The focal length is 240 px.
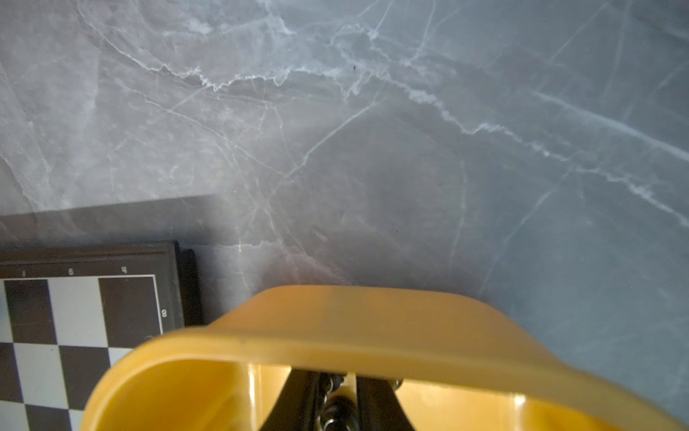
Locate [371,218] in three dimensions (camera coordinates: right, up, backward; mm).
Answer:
(17, -4, -113)

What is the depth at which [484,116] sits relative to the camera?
0.10 metres

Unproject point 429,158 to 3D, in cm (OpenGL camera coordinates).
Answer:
(4.1, 2.1, -10.6)

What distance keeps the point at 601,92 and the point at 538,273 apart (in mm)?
69

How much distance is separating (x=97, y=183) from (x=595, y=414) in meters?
0.22

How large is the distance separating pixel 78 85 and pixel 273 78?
0.12m

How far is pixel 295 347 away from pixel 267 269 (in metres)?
0.08

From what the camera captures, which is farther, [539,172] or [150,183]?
[150,183]

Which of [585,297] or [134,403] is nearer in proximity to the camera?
[134,403]

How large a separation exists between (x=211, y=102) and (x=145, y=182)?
0.06 metres

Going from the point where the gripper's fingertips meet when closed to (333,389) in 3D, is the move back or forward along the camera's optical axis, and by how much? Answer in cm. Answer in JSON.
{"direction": "forward", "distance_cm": 1.8}

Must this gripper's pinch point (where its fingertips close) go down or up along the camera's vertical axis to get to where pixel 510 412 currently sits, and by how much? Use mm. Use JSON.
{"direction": "down", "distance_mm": 31}

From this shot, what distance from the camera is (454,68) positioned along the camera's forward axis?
0.332ft

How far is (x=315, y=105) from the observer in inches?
4.50

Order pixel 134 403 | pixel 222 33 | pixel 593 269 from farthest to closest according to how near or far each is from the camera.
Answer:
pixel 222 33
pixel 593 269
pixel 134 403

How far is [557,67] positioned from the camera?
94mm

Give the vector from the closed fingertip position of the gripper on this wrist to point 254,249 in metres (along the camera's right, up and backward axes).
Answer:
(-0.042, 0.030, -0.032)

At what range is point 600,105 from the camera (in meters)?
0.09

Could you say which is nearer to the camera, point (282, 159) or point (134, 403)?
point (134, 403)

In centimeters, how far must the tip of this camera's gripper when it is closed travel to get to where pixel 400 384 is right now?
4.4

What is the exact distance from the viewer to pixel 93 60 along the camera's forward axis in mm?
138

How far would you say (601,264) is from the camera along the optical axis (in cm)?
9.6

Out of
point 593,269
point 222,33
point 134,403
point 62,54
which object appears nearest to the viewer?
point 134,403

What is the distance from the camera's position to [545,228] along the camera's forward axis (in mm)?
99

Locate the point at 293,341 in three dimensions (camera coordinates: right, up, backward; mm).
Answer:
(-10, -28, -54)

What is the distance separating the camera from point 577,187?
0.10 metres

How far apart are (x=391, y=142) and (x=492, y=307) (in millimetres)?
79
